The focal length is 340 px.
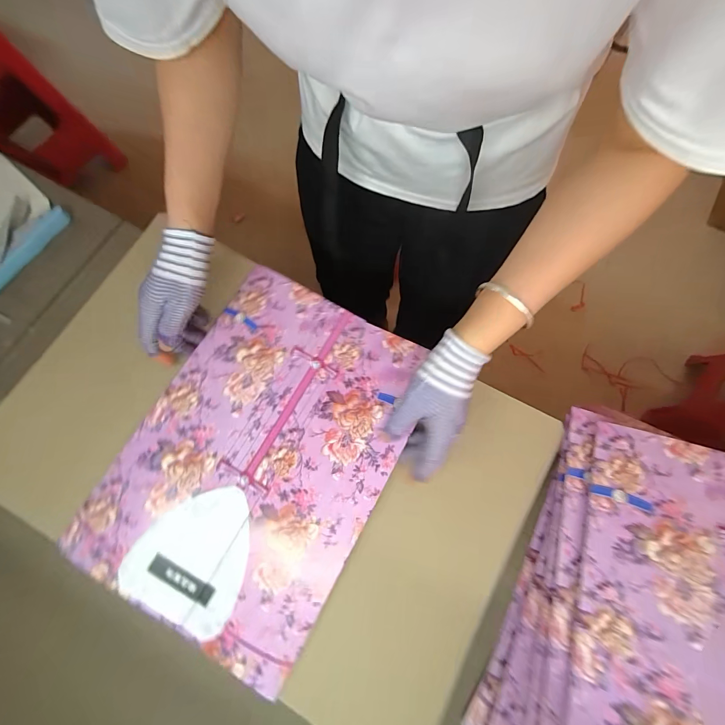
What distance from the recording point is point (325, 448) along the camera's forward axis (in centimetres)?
38.2

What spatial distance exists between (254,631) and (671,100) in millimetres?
531

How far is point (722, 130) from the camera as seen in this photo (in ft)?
0.592

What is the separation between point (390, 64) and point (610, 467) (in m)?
0.419

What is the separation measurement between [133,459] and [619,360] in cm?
160.8

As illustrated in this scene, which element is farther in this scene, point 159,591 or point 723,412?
point 723,412

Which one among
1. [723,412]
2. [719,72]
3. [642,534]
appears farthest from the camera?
[723,412]

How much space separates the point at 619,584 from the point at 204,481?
0.430 metres

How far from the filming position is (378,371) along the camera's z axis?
0.403 m

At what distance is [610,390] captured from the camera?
49.47 inches

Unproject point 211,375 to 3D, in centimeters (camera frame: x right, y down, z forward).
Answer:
(-18.3, 1.6, 40.6)

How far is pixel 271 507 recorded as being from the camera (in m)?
0.370

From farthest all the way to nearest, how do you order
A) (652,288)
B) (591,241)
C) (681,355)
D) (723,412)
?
(652,288) → (681,355) → (723,412) → (591,241)

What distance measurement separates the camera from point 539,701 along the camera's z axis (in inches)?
12.20

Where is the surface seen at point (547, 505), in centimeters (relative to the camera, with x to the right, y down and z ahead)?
(22.1, 17.1, 40.1)

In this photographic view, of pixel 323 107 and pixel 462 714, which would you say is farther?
pixel 323 107

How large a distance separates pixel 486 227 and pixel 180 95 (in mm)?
402

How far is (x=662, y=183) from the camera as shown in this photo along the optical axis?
259mm

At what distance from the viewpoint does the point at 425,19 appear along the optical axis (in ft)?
0.597

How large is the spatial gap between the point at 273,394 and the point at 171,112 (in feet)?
0.984

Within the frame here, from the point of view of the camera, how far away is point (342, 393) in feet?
1.309

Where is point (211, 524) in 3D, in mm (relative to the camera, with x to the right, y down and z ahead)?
(-165, 178, 367)

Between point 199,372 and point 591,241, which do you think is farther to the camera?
point 199,372
